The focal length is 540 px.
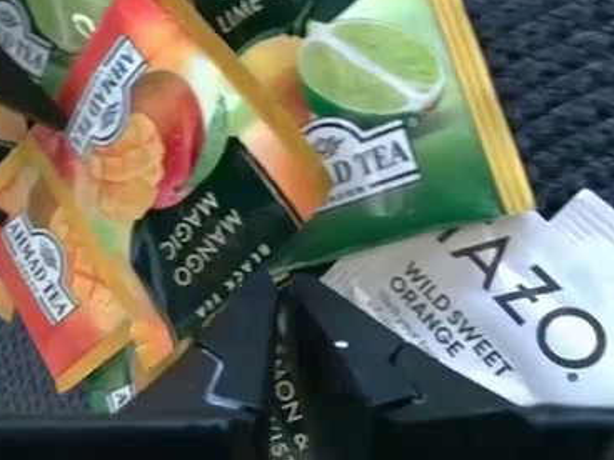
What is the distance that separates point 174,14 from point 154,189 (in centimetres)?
3.9

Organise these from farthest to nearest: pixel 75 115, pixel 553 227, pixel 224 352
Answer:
1. pixel 75 115
2. pixel 553 227
3. pixel 224 352

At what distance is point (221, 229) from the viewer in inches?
4.58

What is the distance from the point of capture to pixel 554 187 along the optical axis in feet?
0.334

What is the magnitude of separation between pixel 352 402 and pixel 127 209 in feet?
0.257

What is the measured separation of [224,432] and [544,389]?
83 millimetres

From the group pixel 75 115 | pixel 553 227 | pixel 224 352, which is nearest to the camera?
pixel 224 352

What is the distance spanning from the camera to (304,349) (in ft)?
0.308

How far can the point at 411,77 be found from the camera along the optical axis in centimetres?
10.4

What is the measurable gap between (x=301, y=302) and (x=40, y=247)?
0.277 feet

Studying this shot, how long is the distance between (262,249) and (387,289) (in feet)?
0.087

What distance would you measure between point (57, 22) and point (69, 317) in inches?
3.03

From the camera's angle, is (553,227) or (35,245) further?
(35,245)

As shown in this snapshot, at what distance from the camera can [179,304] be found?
12.3 centimetres

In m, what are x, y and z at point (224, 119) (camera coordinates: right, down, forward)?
(-0.018, -0.023, 0.113)

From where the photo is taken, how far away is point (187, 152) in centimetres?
11.7

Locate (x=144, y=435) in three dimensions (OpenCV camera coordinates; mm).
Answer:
(-10, 13, 33)

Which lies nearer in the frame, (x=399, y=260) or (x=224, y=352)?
(x=224, y=352)

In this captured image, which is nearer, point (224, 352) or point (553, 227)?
point (224, 352)

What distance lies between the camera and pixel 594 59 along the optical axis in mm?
97

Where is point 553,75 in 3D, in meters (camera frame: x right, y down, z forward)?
(0.043, -0.027, 0.100)

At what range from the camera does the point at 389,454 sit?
6.2 centimetres

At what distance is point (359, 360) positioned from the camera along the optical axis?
2.84 inches
